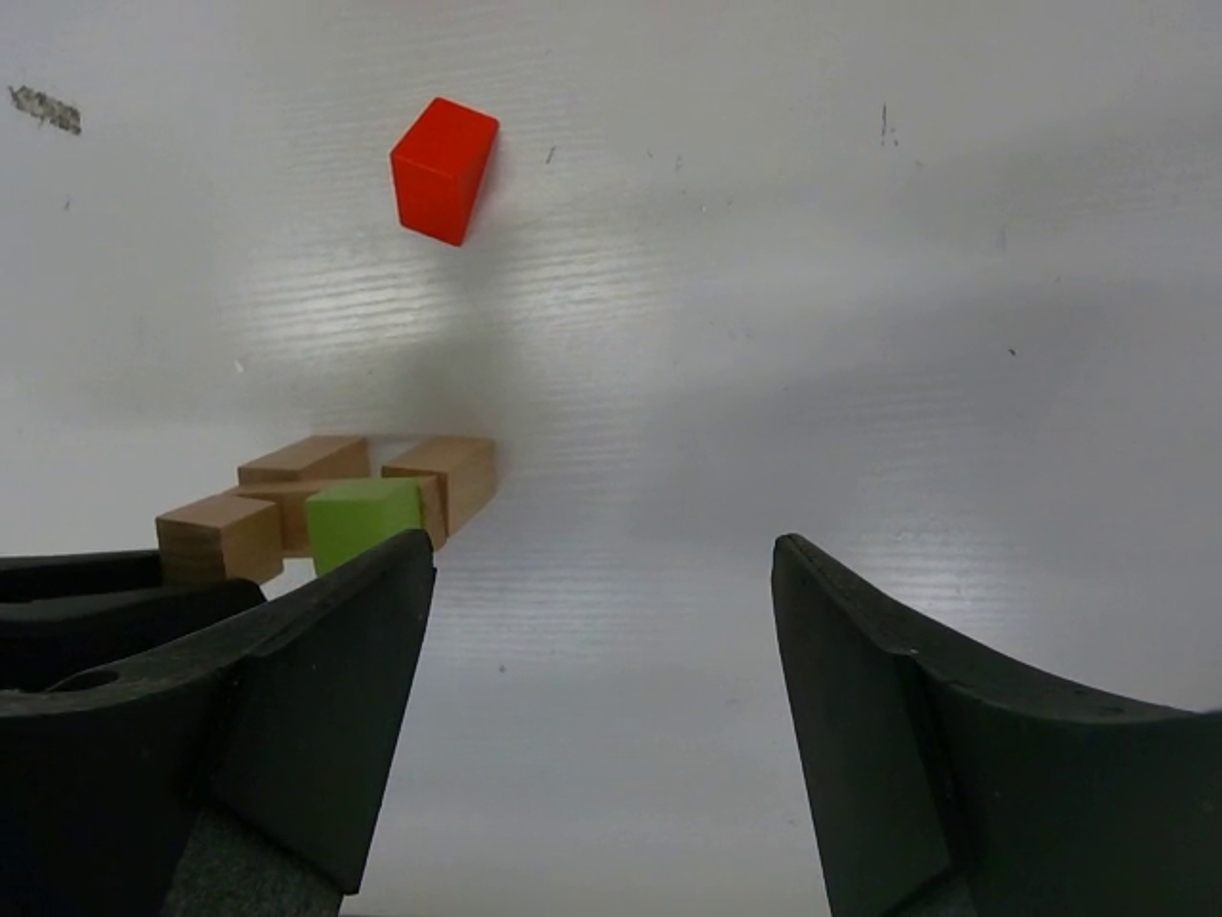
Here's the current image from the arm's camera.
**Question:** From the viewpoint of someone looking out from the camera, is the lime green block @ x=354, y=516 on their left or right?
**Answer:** left

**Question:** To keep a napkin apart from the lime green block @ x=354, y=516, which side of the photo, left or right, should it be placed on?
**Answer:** right

